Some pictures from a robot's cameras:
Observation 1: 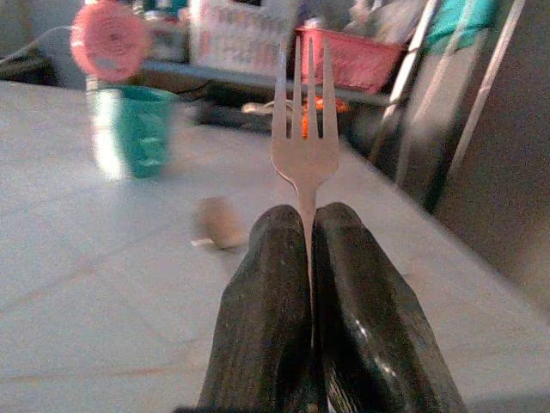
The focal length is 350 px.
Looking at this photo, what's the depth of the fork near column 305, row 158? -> roughly 0.116 m
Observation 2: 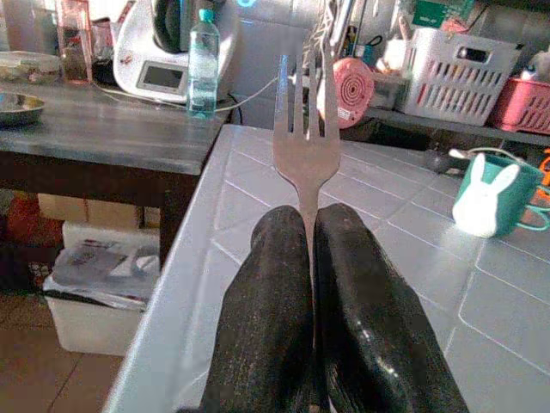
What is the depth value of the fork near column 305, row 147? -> roughly 0.123 m
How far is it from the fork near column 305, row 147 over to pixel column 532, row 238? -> roughly 0.498 m
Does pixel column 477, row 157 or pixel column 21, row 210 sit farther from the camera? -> pixel column 21, row 210
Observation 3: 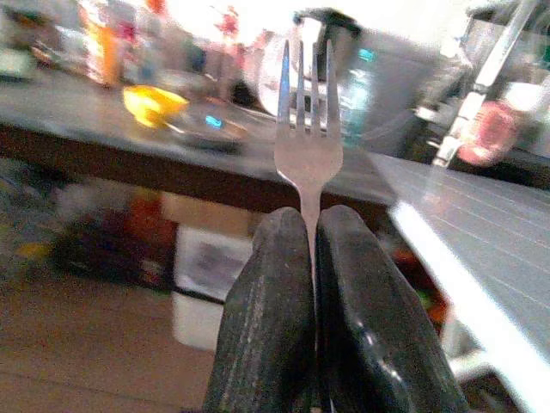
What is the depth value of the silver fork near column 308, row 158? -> roughly 0.121 m
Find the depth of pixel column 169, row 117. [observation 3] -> roughly 0.677 m
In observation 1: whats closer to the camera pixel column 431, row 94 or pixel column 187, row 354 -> pixel column 187, row 354
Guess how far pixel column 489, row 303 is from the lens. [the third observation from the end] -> roughly 0.305 m
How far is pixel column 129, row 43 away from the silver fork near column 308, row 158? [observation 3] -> roughly 1.098 m
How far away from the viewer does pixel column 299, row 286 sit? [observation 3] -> roughly 0.063 m
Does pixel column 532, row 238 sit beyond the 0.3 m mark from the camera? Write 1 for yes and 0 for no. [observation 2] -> 1
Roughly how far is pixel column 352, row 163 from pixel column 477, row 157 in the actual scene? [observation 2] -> roughly 0.261 m
